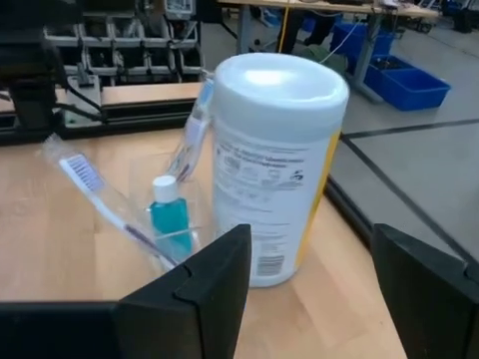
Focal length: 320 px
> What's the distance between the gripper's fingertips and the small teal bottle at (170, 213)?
about 0.237 m
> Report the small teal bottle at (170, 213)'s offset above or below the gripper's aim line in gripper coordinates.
down: 0.085 m
